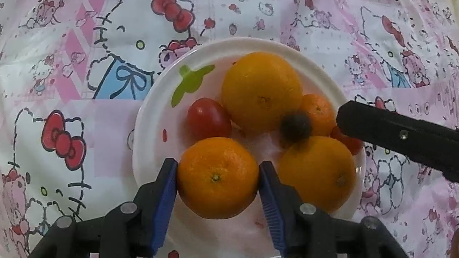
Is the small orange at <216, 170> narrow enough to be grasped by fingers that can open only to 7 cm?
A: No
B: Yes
B: Yes
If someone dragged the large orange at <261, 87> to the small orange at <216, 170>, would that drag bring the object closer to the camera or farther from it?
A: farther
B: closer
B: closer
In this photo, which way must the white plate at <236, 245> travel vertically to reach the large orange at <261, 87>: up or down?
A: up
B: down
A: up
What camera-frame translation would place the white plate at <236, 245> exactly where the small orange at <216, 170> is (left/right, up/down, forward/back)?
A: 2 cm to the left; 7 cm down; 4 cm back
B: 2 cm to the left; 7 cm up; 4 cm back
B: 2 cm to the left; 7 cm up; 4 cm back
